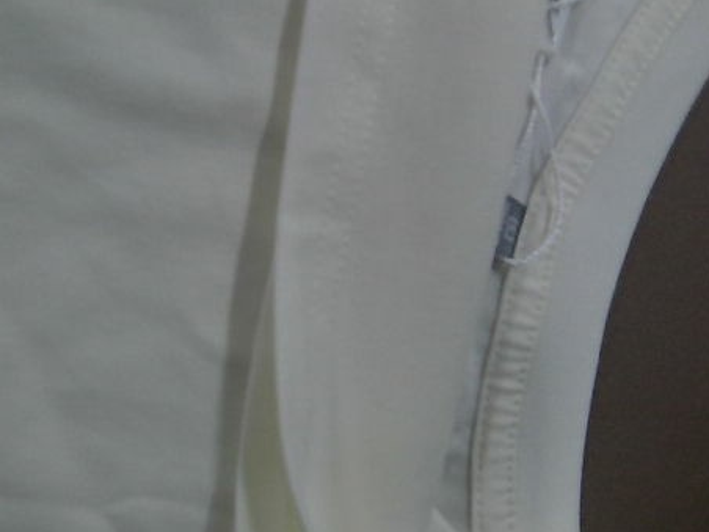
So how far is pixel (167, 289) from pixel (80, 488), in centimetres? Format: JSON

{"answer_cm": 4.7}

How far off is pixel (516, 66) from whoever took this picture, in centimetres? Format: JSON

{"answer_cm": 16.8}

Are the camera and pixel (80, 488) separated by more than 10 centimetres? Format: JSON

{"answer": true}

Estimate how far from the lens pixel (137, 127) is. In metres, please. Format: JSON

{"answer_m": 0.155}

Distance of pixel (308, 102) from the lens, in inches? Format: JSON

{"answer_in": 6.3}

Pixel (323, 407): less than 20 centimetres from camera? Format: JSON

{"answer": true}

